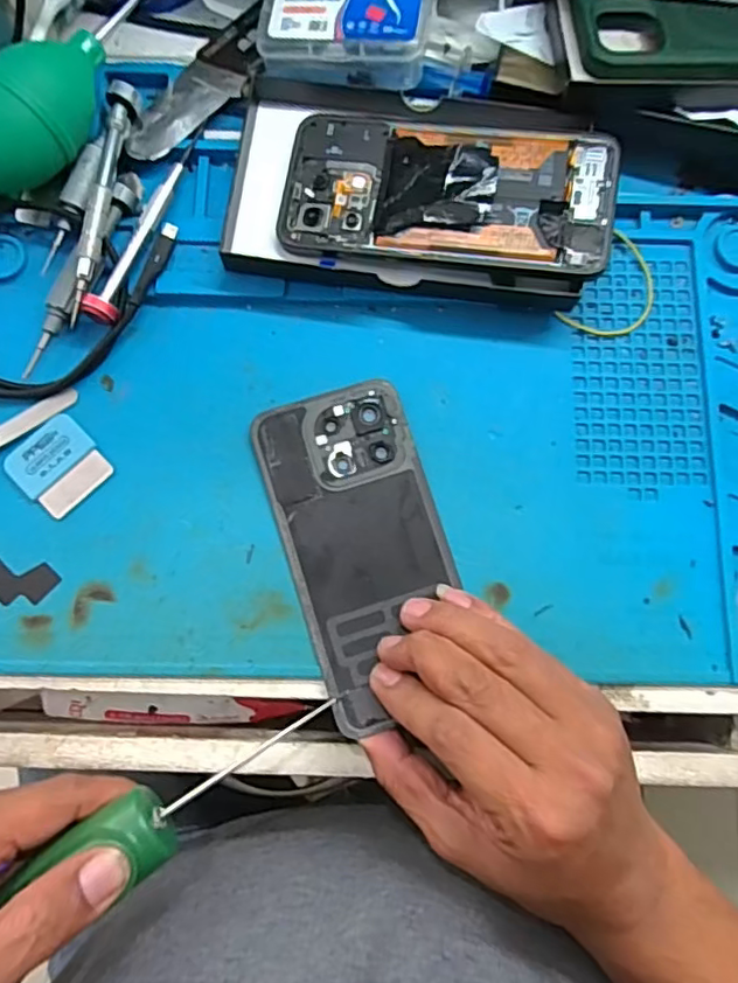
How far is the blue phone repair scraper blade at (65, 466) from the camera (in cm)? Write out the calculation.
Edges: (24, 496), (91, 438)
True span across the line of sight ≈ 4.3 cm
Apparent span = √((91 - 24)² + (496 - 438)²) = 89 px
Focal length ≈ 670 px
Distance = focal length · true span / apparent span = 670 · 4.3 / 89 = 32.4 cm
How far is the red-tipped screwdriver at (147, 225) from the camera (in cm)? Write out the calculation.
Edges: (202, 127), (111, 324)
True span across the line of sight ≈ 10.9 cm
Apparent span = √((202 - 111)² + (324 - 127)²) = 217 px
Distance = focal length · true span / apparent span = 670 · 10.9 / 217 = 33.7 cm
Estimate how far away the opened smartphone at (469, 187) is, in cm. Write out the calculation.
Edges: (285, 180), (614, 210)
True span across the line of sight ≈ 16.2 cm
Apparent span = √((614 - 285)² + (210 - 180)²) = 330 px
Distance = focal length · true span / apparent span = 670 · 16.2 / 330 = 32.9 cm
